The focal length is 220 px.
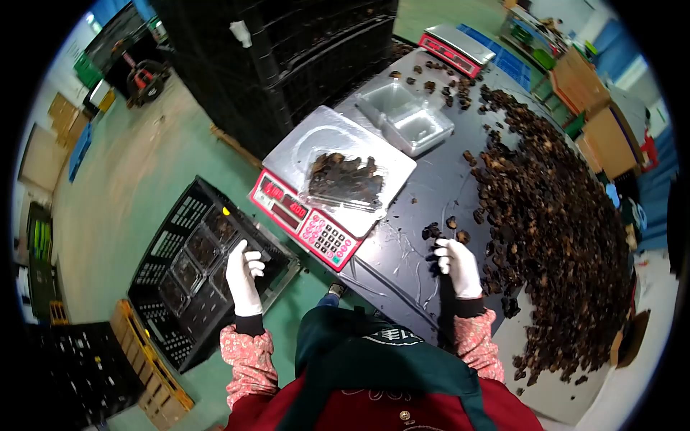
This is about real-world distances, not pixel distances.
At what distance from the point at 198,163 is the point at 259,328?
1702mm

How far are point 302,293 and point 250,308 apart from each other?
91.4cm

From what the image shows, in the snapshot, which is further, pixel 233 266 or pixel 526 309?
pixel 526 309

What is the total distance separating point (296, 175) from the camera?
468mm

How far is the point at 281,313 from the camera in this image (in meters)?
1.207

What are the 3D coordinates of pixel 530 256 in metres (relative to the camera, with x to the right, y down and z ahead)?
(0.557, 0.097, 0.499)

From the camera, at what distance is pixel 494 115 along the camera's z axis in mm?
631

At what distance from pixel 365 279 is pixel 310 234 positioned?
0.554ft

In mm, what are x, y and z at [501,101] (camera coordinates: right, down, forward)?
(604, -488, 609)

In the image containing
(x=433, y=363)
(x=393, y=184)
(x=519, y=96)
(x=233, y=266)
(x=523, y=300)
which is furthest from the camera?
(x=519, y=96)

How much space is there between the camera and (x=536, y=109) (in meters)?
0.635

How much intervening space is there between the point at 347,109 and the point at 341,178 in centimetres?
35.0

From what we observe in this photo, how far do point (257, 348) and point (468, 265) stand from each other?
0.451 metres

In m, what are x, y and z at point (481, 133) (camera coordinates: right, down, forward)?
(0.460, -0.317, 0.616)

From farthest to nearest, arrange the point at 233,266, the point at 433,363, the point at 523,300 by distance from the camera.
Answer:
the point at 523,300 → the point at 233,266 → the point at 433,363

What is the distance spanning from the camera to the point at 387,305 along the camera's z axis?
0.514m

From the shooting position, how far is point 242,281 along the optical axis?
362 millimetres

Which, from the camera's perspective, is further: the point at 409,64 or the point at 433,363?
the point at 409,64

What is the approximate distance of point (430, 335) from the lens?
0.494 m

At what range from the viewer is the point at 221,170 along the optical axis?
56.72 inches

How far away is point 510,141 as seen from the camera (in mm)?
627

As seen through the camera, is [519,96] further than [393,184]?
Yes

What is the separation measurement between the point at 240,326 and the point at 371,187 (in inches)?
14.39
